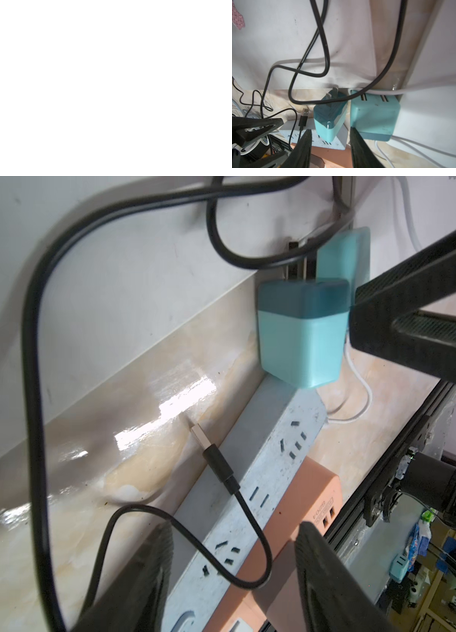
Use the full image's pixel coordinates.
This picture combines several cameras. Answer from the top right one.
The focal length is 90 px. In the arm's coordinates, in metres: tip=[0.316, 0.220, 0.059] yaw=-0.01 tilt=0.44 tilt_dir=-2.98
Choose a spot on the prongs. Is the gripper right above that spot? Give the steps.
Prongs: pixel (335, 89)
Going straight down, the gripper lands at: (331, 135)
Error right in the image ≈ -0.009 m (measured in the arm's xy plane; from this camera angle, the point appears right of the landing spot)
Error up in the image ≈ 0.031 m
Image right, in the arm's axes = (cos(yaw), sin(yaw)) = (cos(-0.01), sin(-0.01)) = (1.000, -0.010)
Image up, in the arm's axes = (-sin(yaw), cos(yaw)) = (0.010, 1.000)
Move = error right × image right + error up × image up = -0.009 × (1.000, -0.010) + 0.031 × (0.010, 1.000) = (-0.009, 0.031) m
Target = tip + move = (0.316, 0.220) + (-0.009, 0.031) = (0.307, 0.251) m
Distance to move = √((-0.009)² + 0.031²) = 0.032 m
Lined up (within 0.02 m)? 0.032 ≥ 0.02, so no
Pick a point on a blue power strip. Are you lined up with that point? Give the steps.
Blue power strip: pixel (340, 140)
Going straight down, the gripper lands at: (331, 135)
Error right in the image ≈ 0.003 m
Error up in the image ≈ -0.048 m
Image right, in the arm's axes = (cos(yaw), sin(yaw)) = (cos(-0.01), sin(-0.01)) = (1.000, -0.010)
Image up, in the arm's axes = (-sin(yaw), cos(yaw)) = (0.010, 1.000)
Move = error right × image right + error up × image up = 0.003 × (1.000, -0.010) + (-0.048) × (0.010, 1.000) = (0.003, -0.048) m
Target = tip + move = (0.316, 0.220) + (0.003, -0.048) = (0.319, 0.172) m
Distance to move = √(0.003² + (-0.048)²) = 0.048 m
Lined up (within 0.02 m)? 0.048 ≥ 0.02, so no
